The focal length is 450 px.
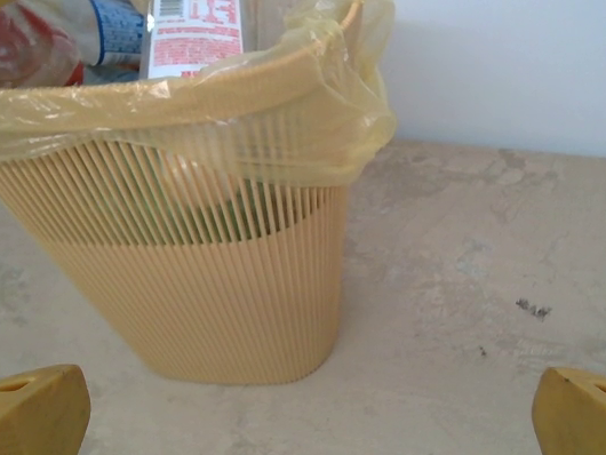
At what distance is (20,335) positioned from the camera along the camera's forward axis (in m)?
0.470

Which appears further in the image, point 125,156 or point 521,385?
point 521,385

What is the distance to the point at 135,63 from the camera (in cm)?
32.4

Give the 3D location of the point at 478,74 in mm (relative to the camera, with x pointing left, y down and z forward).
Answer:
(-226, -197, 574)

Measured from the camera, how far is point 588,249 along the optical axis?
18.85 inches

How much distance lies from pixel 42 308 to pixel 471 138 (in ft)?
1.928

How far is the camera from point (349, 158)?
9.59 inches

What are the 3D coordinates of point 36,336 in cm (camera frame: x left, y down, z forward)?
(27.7, 11.3, 46.7)

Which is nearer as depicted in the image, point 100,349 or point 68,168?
point 68,168

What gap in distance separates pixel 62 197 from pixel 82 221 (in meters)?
0.019

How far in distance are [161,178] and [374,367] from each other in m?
0.272

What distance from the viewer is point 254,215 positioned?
25.1cm

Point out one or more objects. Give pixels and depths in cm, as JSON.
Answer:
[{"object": "bin", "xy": [217, 297], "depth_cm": 30.3}]

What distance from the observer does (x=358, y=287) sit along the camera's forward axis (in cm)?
47.3

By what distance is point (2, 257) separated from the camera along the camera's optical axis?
55.7 centimetres

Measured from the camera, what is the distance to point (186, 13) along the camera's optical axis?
0.267 metres

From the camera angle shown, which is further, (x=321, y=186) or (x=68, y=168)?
(x=321, y=186)

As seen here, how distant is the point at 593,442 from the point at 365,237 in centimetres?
45.1
